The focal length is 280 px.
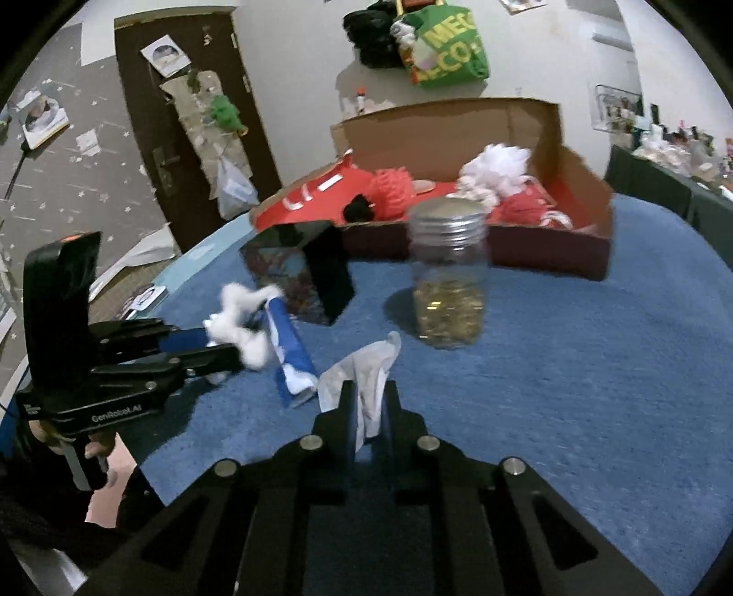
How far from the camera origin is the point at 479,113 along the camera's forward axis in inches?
12.04

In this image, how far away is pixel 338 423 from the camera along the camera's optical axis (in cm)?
8.7

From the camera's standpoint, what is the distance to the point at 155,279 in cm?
46.1

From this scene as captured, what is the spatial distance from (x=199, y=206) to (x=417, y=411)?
1443 mm

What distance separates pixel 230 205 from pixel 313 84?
78.5cm

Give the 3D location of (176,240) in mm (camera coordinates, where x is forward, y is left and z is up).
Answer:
(1052, 888, 364)

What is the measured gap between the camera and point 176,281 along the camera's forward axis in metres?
0.40

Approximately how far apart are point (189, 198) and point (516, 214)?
139.3cm

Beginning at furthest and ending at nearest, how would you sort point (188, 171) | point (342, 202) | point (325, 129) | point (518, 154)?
1. point (325, 129)
2. point (188, 171)
3. point (342, 202)
4. point (518, 154)

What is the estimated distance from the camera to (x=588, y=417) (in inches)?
3.87

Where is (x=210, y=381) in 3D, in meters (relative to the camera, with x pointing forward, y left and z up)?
(0.174, 0.112, -0.045)

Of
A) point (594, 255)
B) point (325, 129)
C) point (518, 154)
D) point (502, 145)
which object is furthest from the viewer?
point (325, 129)

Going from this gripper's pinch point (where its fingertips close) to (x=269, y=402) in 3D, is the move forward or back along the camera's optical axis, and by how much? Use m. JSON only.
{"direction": "forward", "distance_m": 0.027}

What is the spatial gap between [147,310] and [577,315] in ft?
1.67

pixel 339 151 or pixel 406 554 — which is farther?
pixel 339 151

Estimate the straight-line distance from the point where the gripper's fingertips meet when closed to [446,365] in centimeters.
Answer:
4.8

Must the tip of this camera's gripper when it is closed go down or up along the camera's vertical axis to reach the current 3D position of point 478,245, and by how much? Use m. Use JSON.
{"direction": "up", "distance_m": 0.073}

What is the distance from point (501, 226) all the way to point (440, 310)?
8.5 cm

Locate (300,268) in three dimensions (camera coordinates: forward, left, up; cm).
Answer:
(17.6, 4.3, 3.2)

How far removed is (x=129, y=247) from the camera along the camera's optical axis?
80.9 centimetres

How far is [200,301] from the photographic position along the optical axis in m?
0.29

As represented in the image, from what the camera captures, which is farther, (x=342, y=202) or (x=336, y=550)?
(x=342, y=202)

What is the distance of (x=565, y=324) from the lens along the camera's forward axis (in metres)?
0.15

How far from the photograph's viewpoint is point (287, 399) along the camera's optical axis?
0.15 meters

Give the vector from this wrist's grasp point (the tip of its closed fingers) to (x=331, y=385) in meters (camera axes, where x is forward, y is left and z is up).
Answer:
(0.015, 0.020, 0.001)

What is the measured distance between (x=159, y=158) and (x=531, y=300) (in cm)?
145.3

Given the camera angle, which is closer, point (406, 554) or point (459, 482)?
point (459, 482)
